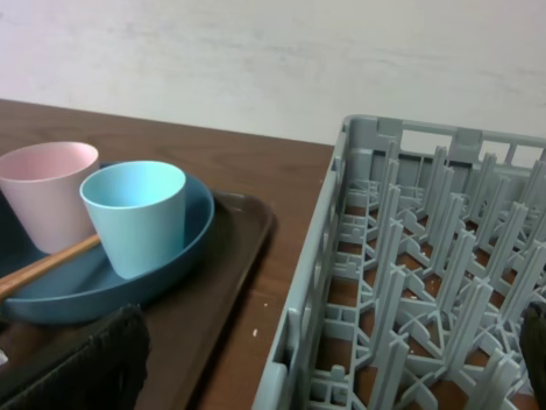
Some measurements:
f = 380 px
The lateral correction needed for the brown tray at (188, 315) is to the left.
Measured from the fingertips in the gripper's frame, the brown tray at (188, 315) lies 0.111 metres left, 0.139 metres down and 0.163 metres forward.
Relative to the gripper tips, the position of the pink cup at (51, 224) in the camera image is higher.
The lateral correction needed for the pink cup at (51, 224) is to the left.
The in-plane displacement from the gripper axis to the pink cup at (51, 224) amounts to 0.230 metres left and 0.078 metres down.
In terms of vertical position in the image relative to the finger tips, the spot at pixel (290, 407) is further down.
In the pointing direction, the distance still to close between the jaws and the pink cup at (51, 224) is 0.202 metres.
